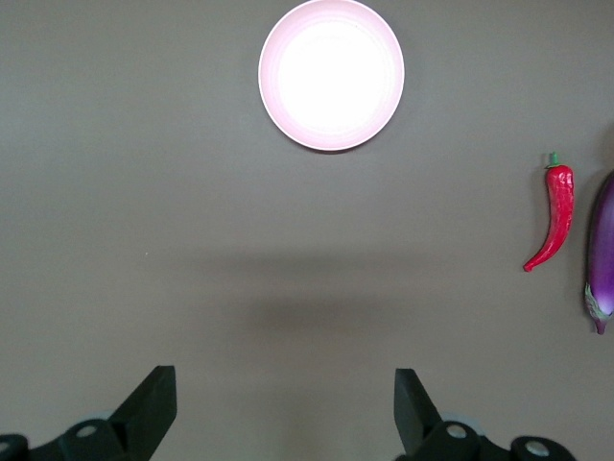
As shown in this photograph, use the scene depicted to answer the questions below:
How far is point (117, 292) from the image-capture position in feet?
1.911

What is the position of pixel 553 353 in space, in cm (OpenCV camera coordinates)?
(38.2, 18.7, 58.0)

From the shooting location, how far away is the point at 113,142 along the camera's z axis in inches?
21.48

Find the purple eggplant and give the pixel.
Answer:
[602,259]

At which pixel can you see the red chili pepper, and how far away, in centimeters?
[553, 218], 54.2 centimeters

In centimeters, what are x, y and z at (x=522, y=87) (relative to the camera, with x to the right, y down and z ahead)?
(30.0, -20.7, 52.0)

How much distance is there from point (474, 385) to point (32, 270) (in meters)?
0.725

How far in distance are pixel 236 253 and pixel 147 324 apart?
18.8 centimetres

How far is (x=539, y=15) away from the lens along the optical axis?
0.505m

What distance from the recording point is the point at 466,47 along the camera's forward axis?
1.685ft

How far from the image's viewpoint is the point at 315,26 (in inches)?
19.87

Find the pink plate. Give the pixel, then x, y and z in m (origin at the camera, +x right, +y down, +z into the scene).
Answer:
(331,75), at (0.030, -0.223, 0.518)

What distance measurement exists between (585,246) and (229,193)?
1.769ft

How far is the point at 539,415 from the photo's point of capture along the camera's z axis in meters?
0.596

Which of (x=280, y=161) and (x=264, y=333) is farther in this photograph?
(x=264, y=333)

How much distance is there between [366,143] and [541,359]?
1.431 ft

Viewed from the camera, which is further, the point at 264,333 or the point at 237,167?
the point at 264,333

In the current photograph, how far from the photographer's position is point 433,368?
0.588 metres

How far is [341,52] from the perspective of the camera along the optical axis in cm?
51.2

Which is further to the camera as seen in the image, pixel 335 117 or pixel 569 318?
pixel 569 318
